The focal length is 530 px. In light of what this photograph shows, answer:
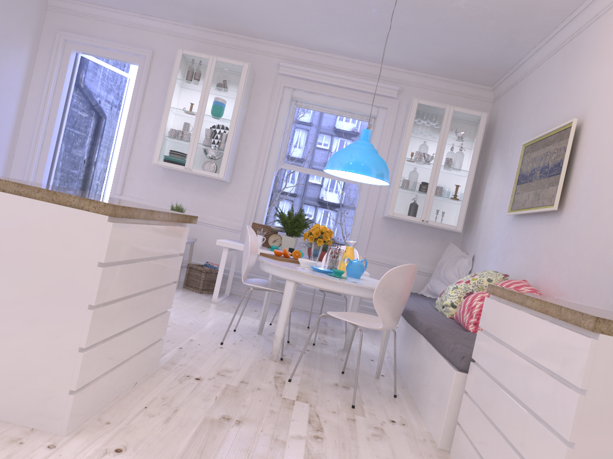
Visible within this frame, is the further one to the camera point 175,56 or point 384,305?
point 175,56

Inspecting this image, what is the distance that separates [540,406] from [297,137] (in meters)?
4.93

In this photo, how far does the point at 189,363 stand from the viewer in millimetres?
3078

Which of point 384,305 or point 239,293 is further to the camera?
point 239,293

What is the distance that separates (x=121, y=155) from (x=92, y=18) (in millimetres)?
1640

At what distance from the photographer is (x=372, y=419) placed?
280 cm

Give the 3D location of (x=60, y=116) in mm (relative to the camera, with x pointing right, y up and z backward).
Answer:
(-2965, 1361, -6405)

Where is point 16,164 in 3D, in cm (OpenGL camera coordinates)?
(-343, 78, -628)

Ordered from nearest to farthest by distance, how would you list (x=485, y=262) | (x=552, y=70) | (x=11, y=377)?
(x=11, y=377) < (x=552, y=70) < (x=485, y=262)

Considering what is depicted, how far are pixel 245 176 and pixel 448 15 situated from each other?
281 cm

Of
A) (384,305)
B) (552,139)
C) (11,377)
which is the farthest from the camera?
(552,139)

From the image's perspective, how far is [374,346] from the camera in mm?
4814

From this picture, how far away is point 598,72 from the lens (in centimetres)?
349

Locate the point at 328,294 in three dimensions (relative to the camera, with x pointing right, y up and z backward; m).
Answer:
(0.26, -0.75, -6.11)

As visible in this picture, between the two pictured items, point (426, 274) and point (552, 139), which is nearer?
point (552, 139)

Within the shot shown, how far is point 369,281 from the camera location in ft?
12.9

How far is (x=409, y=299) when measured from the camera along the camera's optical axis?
4913mm

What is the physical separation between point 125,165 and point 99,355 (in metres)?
4.55

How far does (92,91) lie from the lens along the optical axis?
267 inches

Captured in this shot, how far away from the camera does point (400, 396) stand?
337cm

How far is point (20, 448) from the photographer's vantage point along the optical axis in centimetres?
174

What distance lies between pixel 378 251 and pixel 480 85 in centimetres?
220

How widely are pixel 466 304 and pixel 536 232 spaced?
0.88m
